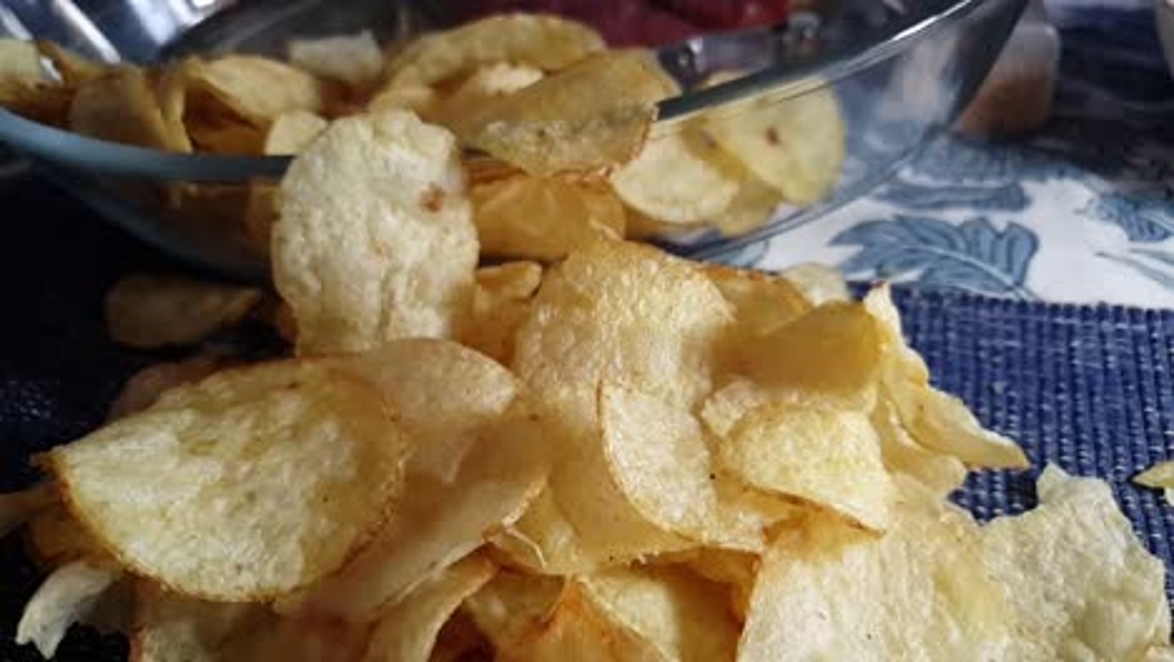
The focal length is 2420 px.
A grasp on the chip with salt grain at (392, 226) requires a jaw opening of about 0.039 m.
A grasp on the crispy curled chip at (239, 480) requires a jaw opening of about 0.039 m.
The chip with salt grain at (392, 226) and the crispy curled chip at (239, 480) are 0.070 m apart.
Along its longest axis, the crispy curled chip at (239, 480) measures 0.058 m.
